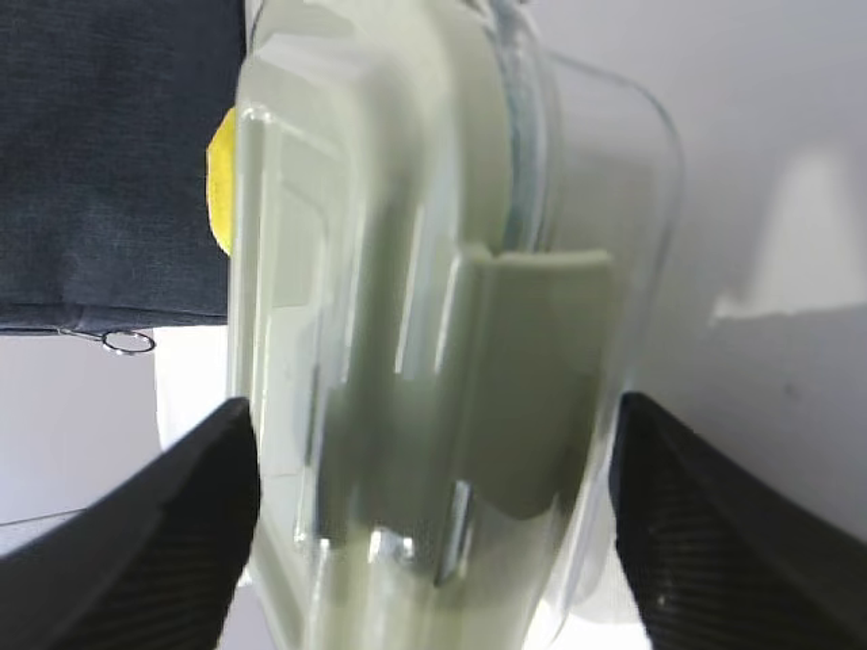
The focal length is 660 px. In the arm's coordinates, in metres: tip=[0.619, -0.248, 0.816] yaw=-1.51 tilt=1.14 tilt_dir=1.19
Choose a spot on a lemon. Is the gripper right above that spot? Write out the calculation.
Lemon: at (218, 197)
Where the gripper would land: (590, 418)
Error right in the picture ~ -0.161 m
Error up in the picture ~ 0.063 m
Picture right, in the arm's axes = (cos(yaw), sin(yaw)) = (cos(-1.51), sin(-1.51)) = (0.061, -0.998)
Picture up, in the arm's axes = (-sin(yaw), cos(yaw)) = (0.998, 0.061)
Move = error right * picture right + error up * picture up = -0.161 * (0.061, -0.998) + 0.063 * (0.998, 0.061) = (0.053, 0.165) m
Goal = tip + move = (0.619, -0.248) + (0.053, 0.165) = (0.672, -0.083) m
Distance to move = sqrt(0.053**2 + 0.165**2) = 0.173 m
Lined up (within 0.02 m)? 0.173 >= 0.02, so no
